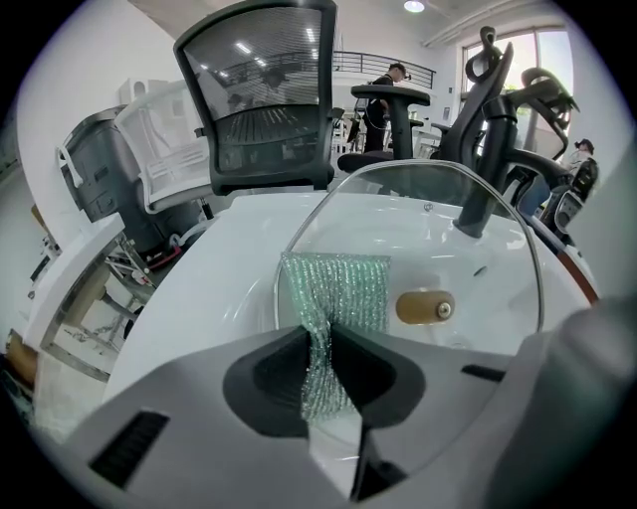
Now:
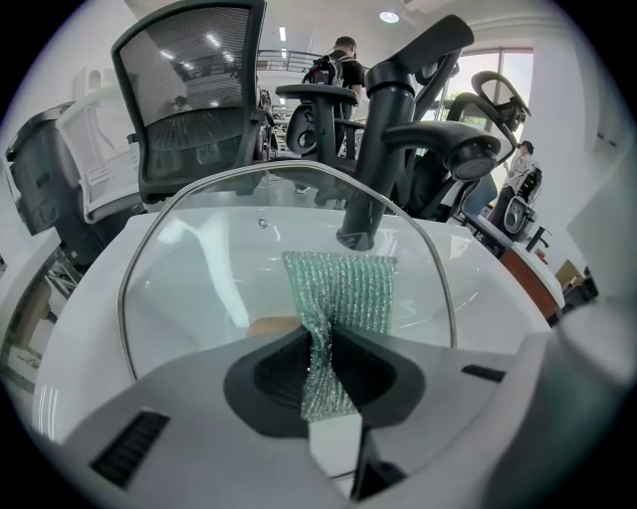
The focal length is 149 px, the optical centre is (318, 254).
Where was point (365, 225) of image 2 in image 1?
[477, 219]
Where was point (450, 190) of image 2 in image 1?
[508, 188]
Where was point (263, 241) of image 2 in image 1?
[406, 224]
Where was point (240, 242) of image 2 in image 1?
[388, 223]
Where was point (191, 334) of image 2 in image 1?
hidden
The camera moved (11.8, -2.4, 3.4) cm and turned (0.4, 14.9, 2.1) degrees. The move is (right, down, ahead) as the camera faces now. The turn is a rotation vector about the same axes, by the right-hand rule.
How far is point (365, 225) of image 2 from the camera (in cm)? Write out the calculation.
Same point in image 1: (477, 219)
Lens distortion: too large to triangulate
Estimated depth ~ 14.9 cm
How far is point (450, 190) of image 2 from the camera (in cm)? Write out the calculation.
Same point in image 1: (508, 188)
Lens distortion: too large to triangulate
Estimated depth ~ 59.5 cm
